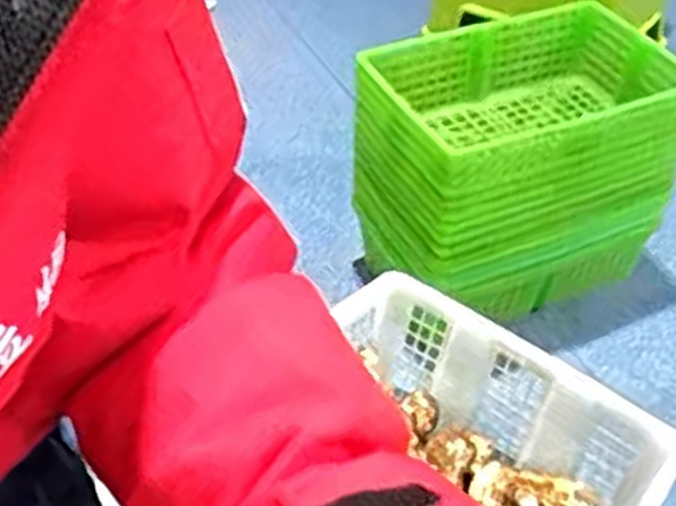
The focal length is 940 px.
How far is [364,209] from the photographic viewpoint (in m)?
1.145

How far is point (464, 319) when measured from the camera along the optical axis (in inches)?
38.53

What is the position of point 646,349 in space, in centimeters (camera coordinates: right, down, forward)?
(37.8, 11.8, 114.9)

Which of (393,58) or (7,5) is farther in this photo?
(393,58)

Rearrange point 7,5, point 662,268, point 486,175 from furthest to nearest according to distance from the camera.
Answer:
point 662,268
point 486,175
point 7,5

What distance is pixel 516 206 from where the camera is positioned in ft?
3.347

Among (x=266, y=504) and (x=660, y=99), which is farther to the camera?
(x=660, y=99)

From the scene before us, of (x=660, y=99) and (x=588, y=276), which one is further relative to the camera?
(x=588, y=276)

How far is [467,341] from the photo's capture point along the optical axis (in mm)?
985

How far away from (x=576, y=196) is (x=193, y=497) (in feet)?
2.661

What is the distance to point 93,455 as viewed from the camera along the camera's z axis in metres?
0.372

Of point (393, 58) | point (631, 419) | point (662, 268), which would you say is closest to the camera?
point (631, 419)

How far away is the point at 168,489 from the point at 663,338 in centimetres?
95.0

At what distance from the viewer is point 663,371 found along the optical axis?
1.134 meters

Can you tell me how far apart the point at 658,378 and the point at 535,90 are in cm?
38.2

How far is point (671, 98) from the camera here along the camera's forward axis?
1.021 meters

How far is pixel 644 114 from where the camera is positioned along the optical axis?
100.7 cm

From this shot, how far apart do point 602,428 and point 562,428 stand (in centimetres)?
4.3

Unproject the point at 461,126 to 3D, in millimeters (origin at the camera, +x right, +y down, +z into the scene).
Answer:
(147, -151, 1116)

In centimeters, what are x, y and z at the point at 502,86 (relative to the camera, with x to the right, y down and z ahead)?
(20.5, -20.8, 116.7)

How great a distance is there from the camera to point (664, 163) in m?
1.093

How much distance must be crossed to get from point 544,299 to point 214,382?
2.946ft

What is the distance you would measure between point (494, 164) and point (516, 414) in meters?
0.259
